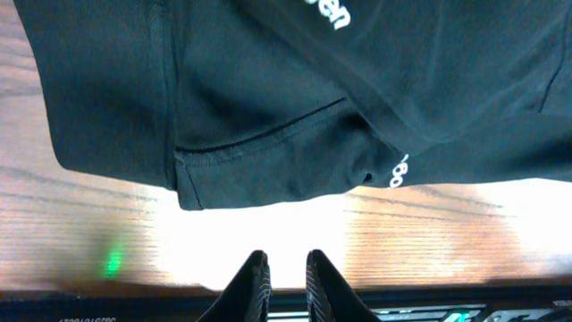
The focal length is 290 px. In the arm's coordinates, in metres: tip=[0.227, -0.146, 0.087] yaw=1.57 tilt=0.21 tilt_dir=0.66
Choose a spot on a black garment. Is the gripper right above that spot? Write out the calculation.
Black garment: at (233, 103)
Going straight down, the gripper lands at: (269, 146)
Offset right in the picture ≈ -0.017 m
Offset up in the picture ≈ 0.023 m
Picture right, in the arm's axes = (cos(yaw), sin(yaw)) = (cos(1.57), sin(1.57)) = (0.001, 1.000)
Picture up, in the arm's axes = (-sin(yaw), cos(yaw)) = (-1.000, 0.001)
Move = offset right · picture right + offset up · picture up = -0.017 · (0.001, 1.000) + 0.023 · (-1.000, 0.001) = (-0.023, -0.017) m
New position = tip + move = (0.227, -0.146) + (-0.023, -0.017) = (0.204, -0.163) m
Distance to move = √((-0.023)² + (-0.017)²) = 0.029 m
Lined up (within 0.02 m)? 0.029 ≥ 0.02, so no
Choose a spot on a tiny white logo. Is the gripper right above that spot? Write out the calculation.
Tiny white logo: at (399, 170)
Going straight down, the gripper lands at: (269, 146)
Offset right in the picture ≈ 0.079 m
Offset up in the picture ≈ -0.023 m
Picture right, in the arm's axes = (cos(yaw), sin(yaw)) = (cos(1.57), sin(1.57)) = (0.001, 1.000)
Picture up, in the arm's axes = (-sin(yaw), cos(yaw)) = (-1.000, 0.001)
Move = offset right · picture right + offset up · picture up = 0.079 · (0.001, 1.000) + (-0.023) · (-1.000, 0.001) = (0.023, 0.079) m
New position = tip + move = (0.227, -0.146) + (0.023, 0.079) = (0.250, -0.067) m
Distance to move = √(0.023² + 0.079²) = 0.082 m
Lined up (within 0.02 m)? 0.082 ≥ 0.02, so no
